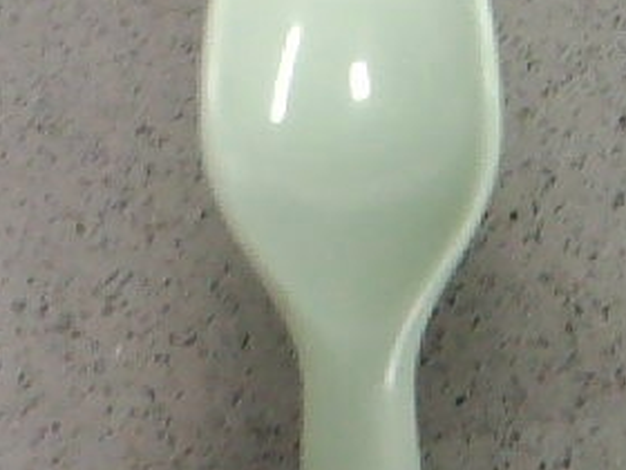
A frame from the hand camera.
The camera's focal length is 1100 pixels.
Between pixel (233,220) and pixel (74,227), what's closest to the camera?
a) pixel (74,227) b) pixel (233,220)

b) pixel (233,220)

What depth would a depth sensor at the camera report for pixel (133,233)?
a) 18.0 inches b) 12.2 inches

b) 12.2 inches

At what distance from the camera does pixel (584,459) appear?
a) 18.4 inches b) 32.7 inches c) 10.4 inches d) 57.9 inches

c) 10.4 inches

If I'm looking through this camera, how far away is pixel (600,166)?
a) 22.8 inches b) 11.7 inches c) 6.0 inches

b) 11.7 inches

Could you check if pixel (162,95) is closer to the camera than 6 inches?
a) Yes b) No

b) No

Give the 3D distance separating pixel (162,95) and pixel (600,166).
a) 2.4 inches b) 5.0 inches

b) 5.0 inches

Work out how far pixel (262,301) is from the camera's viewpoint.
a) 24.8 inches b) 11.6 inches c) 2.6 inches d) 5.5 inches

b) 11.6 inches

